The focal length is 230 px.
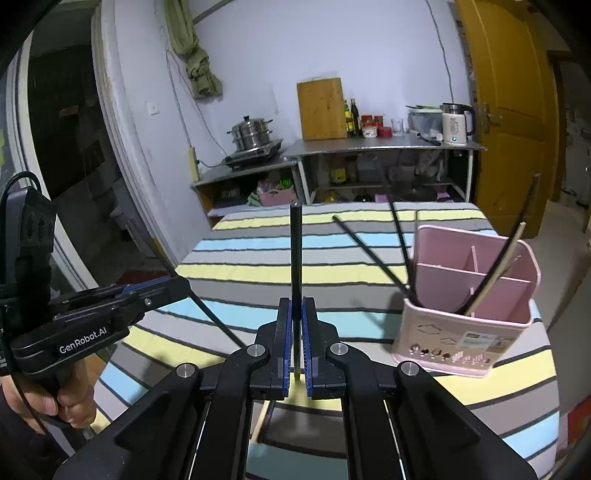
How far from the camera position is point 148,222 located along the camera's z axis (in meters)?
1.24

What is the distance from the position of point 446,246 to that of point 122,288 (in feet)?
1.05

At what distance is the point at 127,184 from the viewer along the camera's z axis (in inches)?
43.54

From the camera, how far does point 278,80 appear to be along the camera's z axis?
1.28 metres

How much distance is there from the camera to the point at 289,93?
52.30 inches

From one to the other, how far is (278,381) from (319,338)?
2.7cm

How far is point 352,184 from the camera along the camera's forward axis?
1.47 meters

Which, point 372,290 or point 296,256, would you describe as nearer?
point 296,256

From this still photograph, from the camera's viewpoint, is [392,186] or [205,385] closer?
[205,385]

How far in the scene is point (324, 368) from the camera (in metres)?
0.07

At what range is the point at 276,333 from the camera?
0.09 meters

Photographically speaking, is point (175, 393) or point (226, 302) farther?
point (226, 302)

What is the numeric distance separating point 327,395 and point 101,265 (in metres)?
3.43

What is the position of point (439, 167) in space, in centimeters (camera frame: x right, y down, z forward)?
(99.0, -54.3, 124.2)

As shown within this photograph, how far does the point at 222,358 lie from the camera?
0.963 feet

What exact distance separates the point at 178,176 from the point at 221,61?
3.199 feet

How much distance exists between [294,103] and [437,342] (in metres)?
1.62

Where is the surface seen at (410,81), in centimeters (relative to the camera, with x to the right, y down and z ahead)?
(78.1, -110.8, 106.6)

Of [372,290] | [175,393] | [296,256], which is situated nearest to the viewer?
[175,393]

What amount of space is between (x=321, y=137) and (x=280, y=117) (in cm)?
33.9

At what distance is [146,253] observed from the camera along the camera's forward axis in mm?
1951

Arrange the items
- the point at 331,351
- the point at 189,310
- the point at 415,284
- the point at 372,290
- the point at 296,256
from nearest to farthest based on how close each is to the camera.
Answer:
1. the point at 331,351
2. the point at 296,256
3. the point at 415,284
4. the point at 372,290
5. the point at 189,310

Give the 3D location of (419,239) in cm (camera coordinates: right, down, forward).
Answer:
(13.5, -0.9, 21.9)
